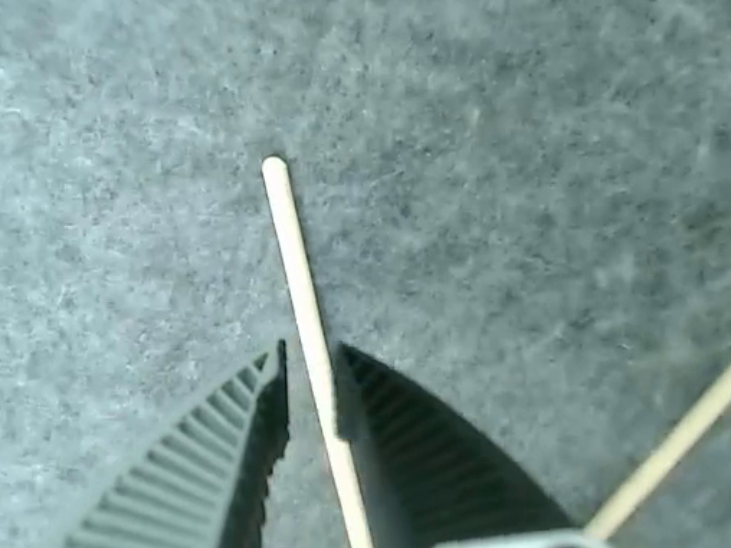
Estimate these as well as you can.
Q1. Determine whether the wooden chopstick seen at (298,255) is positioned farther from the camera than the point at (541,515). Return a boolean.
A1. True

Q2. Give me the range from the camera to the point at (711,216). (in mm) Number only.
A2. 156

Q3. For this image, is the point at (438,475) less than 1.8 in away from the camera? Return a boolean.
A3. False

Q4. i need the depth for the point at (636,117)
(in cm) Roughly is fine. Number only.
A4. 15

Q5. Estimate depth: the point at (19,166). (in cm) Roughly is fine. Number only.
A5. 14

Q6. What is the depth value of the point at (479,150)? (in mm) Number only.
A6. 147

